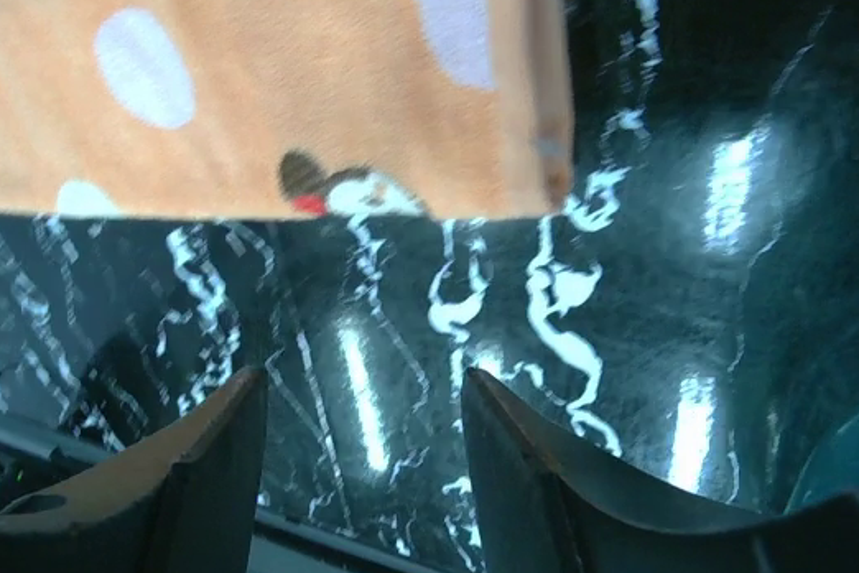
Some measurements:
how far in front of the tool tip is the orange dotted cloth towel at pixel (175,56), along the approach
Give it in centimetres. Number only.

13.3

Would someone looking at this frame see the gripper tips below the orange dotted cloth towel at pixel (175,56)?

yes

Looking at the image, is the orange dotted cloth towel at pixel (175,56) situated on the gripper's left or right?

left

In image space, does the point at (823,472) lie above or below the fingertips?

below

